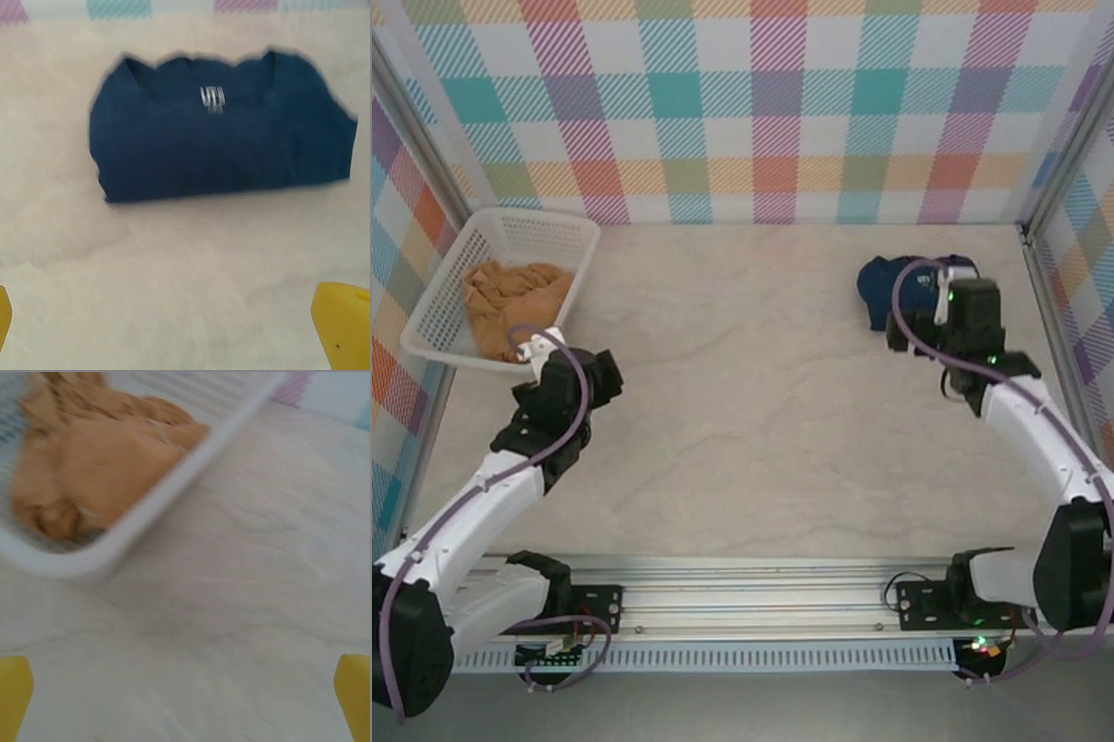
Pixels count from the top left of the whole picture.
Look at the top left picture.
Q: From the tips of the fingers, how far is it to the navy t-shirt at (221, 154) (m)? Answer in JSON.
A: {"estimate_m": 0.185}
